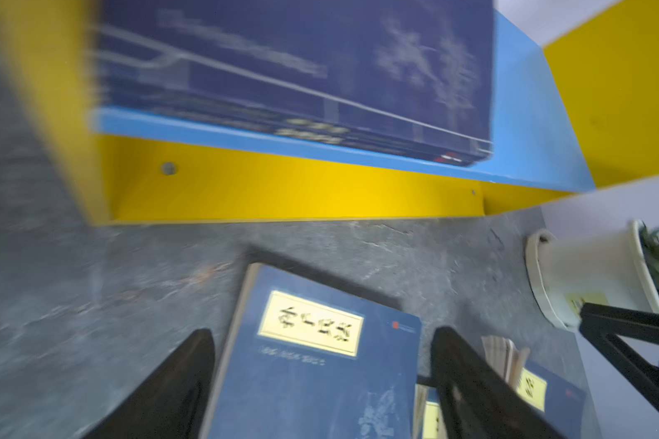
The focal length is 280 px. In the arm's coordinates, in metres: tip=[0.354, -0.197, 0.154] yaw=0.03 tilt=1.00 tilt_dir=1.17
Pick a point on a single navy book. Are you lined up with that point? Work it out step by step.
Single navy book: at (316, 372)
Where the gripper would land, going straight down: (209, 332)
Gap right in the image ≈ 0.081 m
Gap up in the image ≈ -0.028 m
Image right, in the arm's axes = (cos(yaw), sin(yaw)) = (cos(0.03), sin(0.03)) = (1.000, 0.030)
Image up, in the arm's axes = (-sin(yaw), cos(yaw)) = (-0.030, 1.000)
Move = gap right * image right + gap up * image up = 0.081 * (1.000, 0.030) + (-0.028) * (-0.030, 1.000) = (0.082, -0.026) m
Target = tip + move = (0.354, -0.197) + (0.082, -0.026) = (0.436, -0.223) m
Length of the move = sqrt(0.082^2 + (-0.026)^2) = 0.086 m
Lined up (within 0.02 m)? 0.086 >= 0.02, so no
